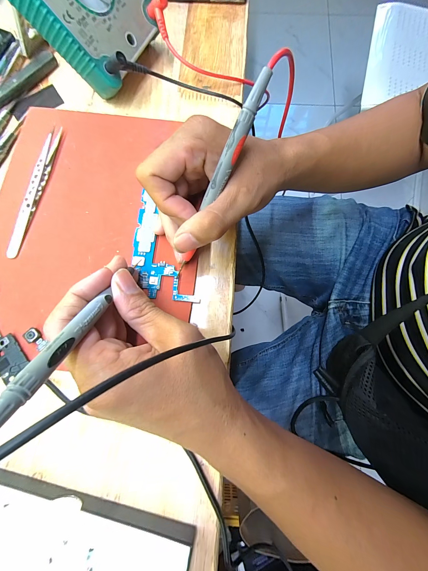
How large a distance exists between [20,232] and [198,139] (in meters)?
0.184

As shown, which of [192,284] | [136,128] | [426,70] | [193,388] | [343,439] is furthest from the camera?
[426,70]

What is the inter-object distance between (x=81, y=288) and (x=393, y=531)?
0.253 meters

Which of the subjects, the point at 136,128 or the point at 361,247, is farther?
the point at 361,247

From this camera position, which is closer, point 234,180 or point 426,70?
point 234,180

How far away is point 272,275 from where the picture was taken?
39.1 cm

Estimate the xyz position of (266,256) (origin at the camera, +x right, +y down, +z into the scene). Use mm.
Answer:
(82, -46, 362)

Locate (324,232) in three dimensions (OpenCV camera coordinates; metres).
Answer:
(0.165, -0.080, 0.344)

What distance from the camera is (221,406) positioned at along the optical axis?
143 mm

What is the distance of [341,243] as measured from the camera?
344mm

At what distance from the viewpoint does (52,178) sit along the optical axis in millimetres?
231

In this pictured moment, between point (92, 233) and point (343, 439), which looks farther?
point (343, 439)

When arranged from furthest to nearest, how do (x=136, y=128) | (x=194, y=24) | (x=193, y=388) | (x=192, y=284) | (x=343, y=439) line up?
(x=343, y=439) > (x=194, y=24) > (x=136, y=128) > (x=192, y=284) > (x=193, y=388)

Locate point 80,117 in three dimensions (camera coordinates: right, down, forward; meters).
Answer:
(-0.137, -0.174, 0.242)

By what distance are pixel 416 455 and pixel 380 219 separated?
301 mm

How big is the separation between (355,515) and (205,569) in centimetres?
11.1

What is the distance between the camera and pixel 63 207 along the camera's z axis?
0.223 metres

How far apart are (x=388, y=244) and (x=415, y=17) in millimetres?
810

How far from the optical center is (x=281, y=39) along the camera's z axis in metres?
1.255

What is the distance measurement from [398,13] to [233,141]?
982 mm

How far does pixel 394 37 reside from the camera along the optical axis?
612mm

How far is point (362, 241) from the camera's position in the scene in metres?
0.341

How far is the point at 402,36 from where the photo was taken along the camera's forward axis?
61.0 centimetres
